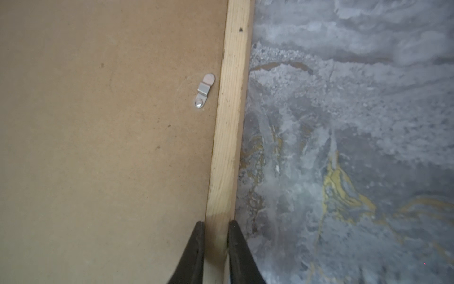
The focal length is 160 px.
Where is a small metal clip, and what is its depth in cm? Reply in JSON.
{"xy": [205, 84], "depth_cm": 11.5}
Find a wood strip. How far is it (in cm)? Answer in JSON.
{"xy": [227, 87], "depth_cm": 9.0}
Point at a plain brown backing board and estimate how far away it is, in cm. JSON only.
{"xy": [106, 135], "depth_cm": 12.4}
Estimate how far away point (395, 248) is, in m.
0.085
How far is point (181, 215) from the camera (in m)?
0.115
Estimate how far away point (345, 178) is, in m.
0.093
